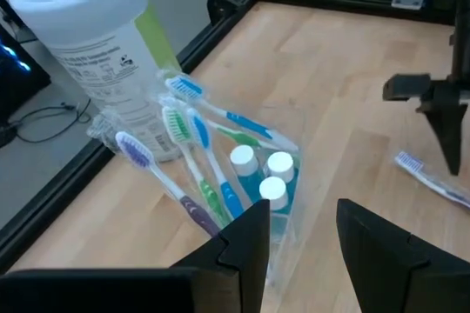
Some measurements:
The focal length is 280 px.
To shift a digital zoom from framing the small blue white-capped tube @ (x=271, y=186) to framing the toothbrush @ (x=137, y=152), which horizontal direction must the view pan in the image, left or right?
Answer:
Left.
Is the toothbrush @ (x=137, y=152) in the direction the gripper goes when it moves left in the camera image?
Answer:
Yes.
